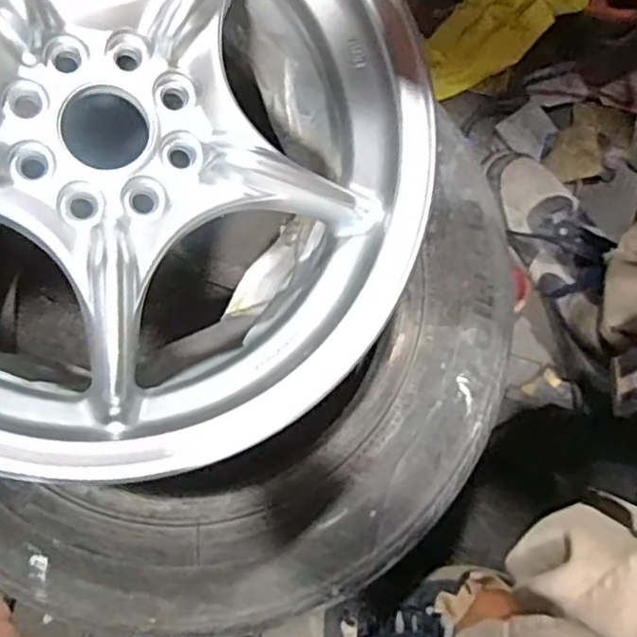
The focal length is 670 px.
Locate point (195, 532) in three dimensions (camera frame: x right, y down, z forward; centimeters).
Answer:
(-9.5, 15.7, 50.1)

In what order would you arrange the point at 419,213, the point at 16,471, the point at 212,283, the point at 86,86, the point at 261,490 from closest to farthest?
the point at 16,471, the point at 86,86, the point at 419,213, the point at 261,490, the point at 212,283

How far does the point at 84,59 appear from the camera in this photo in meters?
0.382

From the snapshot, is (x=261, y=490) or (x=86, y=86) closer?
(x=86, y=86)

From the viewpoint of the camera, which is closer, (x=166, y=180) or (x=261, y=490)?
(x=166, y=180)

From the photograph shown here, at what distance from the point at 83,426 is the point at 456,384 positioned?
287mm

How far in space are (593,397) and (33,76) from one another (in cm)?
61.5

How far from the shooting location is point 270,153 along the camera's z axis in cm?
40.0

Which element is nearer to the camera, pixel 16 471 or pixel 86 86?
pixel 16 471

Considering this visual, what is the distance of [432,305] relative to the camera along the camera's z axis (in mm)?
562

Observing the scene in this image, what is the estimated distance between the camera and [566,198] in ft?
2.373

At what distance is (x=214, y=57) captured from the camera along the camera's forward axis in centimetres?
40.2

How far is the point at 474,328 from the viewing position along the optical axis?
54.7 centimetres

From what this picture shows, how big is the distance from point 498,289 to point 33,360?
1.242 feet

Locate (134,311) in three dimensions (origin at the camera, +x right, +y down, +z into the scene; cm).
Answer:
(-10.9, -0.4, 37.8)

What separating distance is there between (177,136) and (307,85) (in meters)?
0.160

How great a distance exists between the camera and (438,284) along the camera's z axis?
0.562 metres

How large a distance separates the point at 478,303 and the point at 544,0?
40.6 centimetres

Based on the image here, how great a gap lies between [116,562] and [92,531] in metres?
0.030

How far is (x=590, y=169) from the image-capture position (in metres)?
0.783

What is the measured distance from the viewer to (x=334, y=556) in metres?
0.495

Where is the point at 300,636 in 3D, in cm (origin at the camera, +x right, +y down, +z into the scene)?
(-2.2, 27.1, 60.4)

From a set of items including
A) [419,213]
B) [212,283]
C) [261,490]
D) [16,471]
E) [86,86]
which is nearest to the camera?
[16,471]
